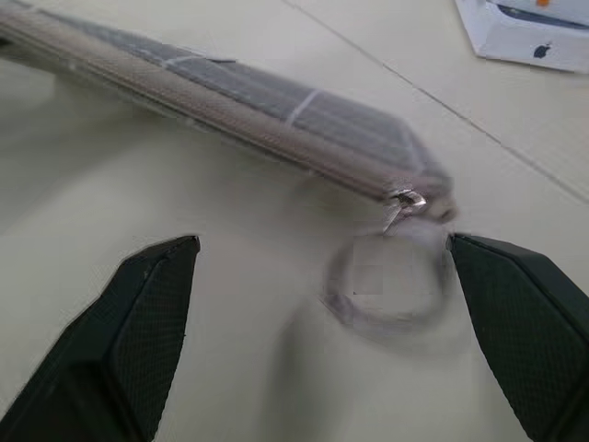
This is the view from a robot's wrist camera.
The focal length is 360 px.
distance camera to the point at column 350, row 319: 136 millimeters.
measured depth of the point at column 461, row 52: 298 millimeters.
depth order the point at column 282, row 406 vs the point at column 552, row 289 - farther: The point at column 282, row 406.
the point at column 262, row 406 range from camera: 116 millimeters.
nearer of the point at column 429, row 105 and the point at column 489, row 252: The point at column 489, row 252.
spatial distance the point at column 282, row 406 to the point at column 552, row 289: 87 millimeters.
